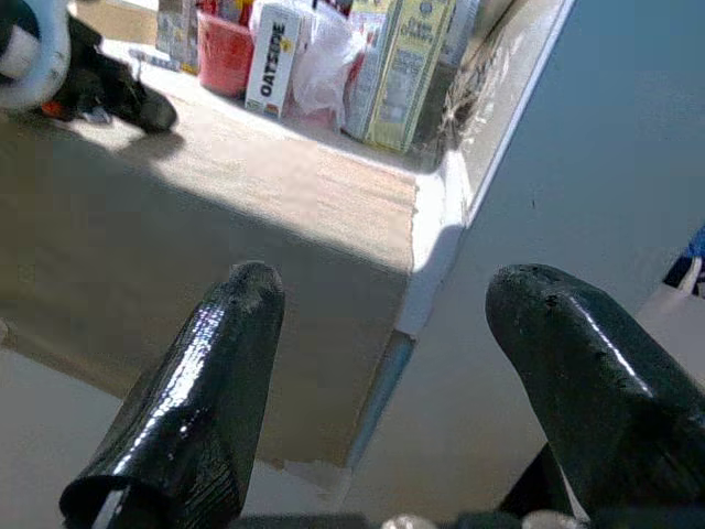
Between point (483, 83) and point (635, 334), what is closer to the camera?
point (635, 334)

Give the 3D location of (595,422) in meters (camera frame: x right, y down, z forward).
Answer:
(0.037, 0.025, 0.067)

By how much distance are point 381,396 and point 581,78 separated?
0.198 metres

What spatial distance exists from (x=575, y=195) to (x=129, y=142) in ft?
0.861

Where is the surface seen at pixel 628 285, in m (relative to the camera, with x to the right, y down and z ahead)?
(0.132, 0.013, 0.210)

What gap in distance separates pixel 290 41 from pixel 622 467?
0.518 metres

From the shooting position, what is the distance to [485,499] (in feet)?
0.927

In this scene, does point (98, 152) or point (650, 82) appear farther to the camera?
point (98, 152)

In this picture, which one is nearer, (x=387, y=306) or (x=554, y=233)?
(x=554, y=233)

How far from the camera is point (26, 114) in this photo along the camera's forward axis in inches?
9.85

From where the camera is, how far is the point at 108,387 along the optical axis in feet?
1.074

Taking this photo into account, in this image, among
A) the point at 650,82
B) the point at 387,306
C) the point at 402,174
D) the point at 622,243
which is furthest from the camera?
the point at 402,174

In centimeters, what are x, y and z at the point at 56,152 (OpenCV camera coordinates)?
(-16.9, -6.0, 25.1)

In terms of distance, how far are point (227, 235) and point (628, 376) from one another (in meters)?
0.217

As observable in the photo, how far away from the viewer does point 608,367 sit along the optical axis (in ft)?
0.209

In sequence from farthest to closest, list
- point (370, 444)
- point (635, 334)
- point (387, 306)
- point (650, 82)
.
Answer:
1. point (370, 444)
2. point (387, 306)
3. point (650, 82)
4. point (635, 334)

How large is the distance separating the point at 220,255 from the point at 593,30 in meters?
0.208

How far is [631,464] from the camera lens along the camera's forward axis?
6.1 cm

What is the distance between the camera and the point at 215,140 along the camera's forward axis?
0.354m

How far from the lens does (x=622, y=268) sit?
208mm

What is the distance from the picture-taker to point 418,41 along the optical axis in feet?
1.635

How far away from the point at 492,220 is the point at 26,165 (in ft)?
0.874

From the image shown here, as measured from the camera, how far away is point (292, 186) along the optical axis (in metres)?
0.309
